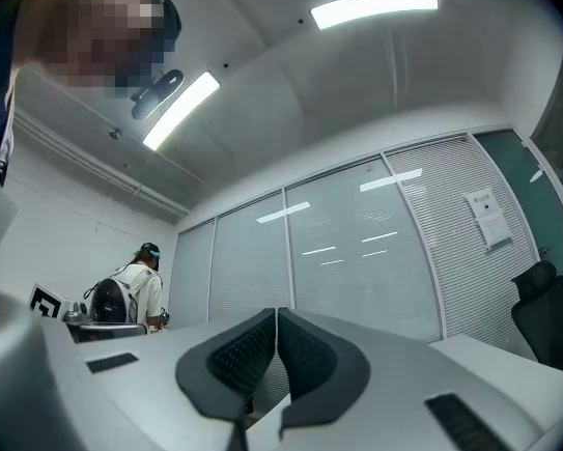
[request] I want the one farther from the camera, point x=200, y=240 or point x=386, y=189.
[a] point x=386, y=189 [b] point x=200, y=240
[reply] [b] point x=200, y=240
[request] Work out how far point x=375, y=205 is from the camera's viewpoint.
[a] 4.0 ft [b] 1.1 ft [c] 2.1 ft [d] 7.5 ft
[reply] [a] 4.0 ft
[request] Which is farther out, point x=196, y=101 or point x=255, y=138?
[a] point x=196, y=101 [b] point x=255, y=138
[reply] [b] point x=255, y=138
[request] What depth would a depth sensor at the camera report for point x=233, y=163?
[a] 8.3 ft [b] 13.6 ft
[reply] [a] 8.3 ft
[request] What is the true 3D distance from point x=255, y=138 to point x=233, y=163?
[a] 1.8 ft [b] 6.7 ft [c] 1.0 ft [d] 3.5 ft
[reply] [a] 1.8 ft
